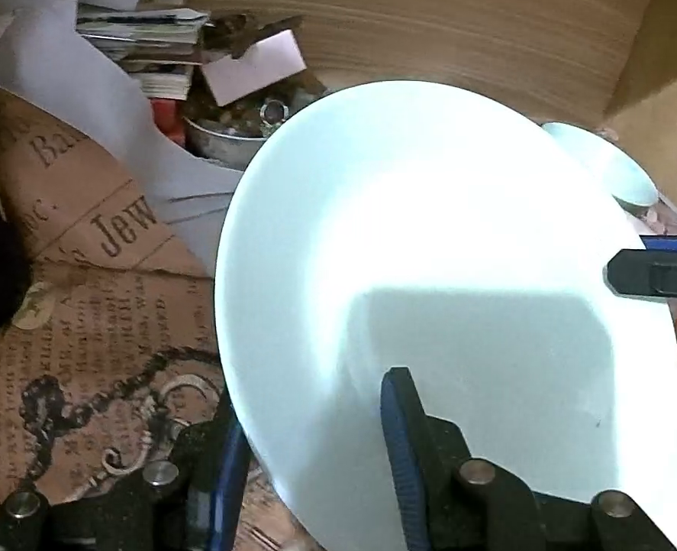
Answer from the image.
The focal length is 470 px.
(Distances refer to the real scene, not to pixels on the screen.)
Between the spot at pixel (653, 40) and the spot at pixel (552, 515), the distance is 59 centimeters.
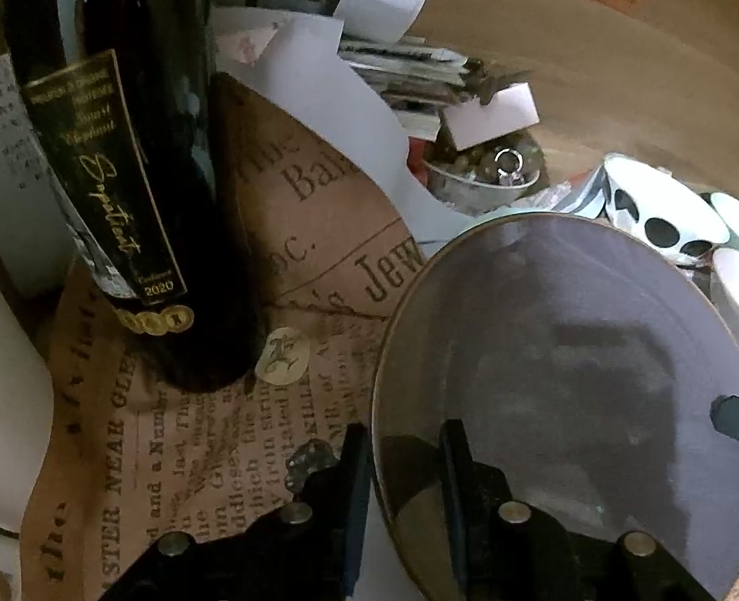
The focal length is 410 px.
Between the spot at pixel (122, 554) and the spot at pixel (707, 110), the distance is 63 centimeters.
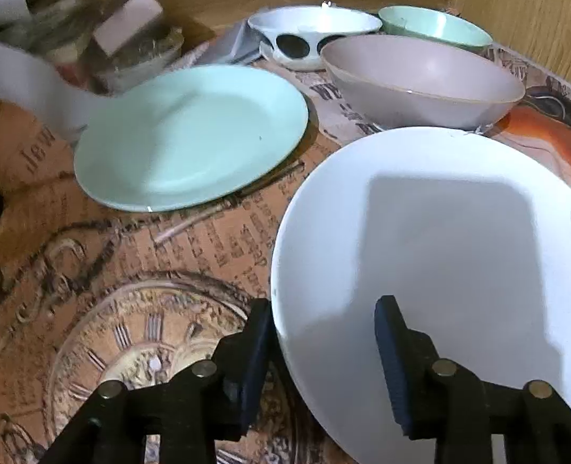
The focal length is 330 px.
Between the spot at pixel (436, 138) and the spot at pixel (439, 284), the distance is 9 centimeters.
